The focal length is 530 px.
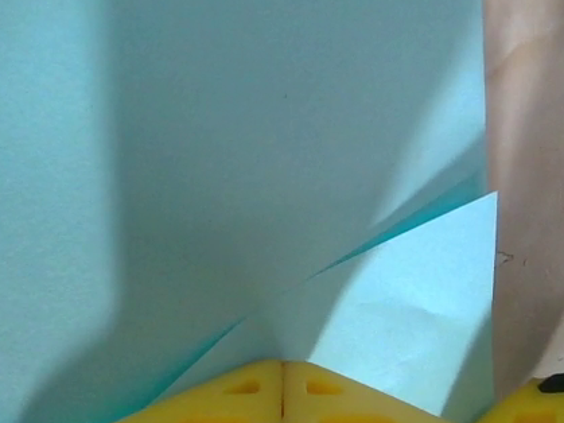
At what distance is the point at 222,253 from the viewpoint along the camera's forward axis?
82mm

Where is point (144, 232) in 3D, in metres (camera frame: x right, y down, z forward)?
(-0.019, 0.003, 0.074)

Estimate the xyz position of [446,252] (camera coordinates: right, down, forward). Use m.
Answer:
(0.035, 0.009, 0.114)

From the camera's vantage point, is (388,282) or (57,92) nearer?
(57,92)

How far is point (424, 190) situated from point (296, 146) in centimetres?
3.4

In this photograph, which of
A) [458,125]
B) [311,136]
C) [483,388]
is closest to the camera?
[311,136]

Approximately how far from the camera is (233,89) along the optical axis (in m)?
0.077

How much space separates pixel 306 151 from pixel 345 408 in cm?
4.0

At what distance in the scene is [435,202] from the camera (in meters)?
0.110

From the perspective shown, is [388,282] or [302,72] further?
[388,282]

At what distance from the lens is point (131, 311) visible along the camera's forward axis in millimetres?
76

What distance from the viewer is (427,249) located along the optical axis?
11.0 cm

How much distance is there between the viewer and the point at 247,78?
77 mm

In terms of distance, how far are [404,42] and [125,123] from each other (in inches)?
2.07

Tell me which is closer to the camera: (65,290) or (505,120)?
(65,290)

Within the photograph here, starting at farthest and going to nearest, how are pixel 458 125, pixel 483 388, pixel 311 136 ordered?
1. pixel 483 388
2. pixel 458 125
3. pixel 311 136

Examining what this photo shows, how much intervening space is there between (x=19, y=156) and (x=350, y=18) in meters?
0.055

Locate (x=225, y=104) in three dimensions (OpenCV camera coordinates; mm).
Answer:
(-8, -16, 76)

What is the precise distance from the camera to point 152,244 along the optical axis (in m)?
0.075

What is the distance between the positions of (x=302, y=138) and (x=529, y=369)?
112 millimetres

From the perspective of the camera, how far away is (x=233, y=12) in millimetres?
74

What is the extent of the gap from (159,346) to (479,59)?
0.271 ft

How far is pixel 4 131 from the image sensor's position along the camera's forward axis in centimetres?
6.1
